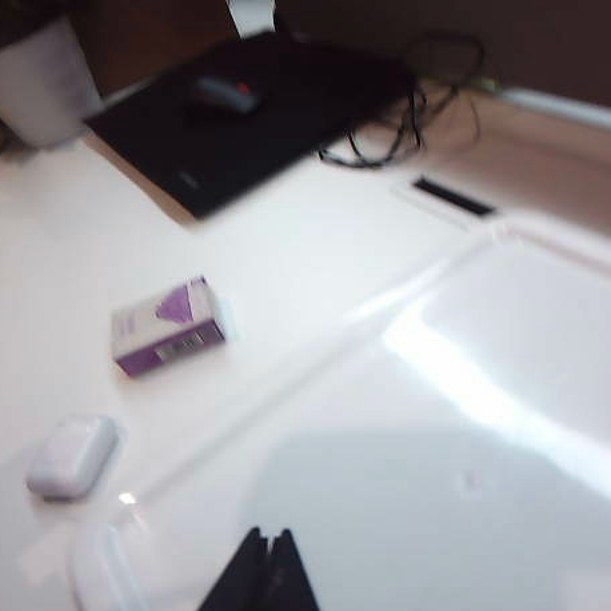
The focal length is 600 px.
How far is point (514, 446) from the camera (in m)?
0.305
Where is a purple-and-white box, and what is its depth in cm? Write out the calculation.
Location: (168, 328)
Edge pixels: (111, 349), (216, 307)
Size in pixels = sqrt((216 - 111)**2 + (349 - 307)**2) = 113 px
Physical size ~ 7.9 cm
Distance from the camera = focal length * physical size / size in pixels = 600 * 7.9 / 113 = 41.9 cm
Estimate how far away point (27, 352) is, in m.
0.501
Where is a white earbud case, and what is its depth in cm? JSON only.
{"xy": [72, 456], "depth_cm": 37.1}
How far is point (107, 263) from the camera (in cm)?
57.0
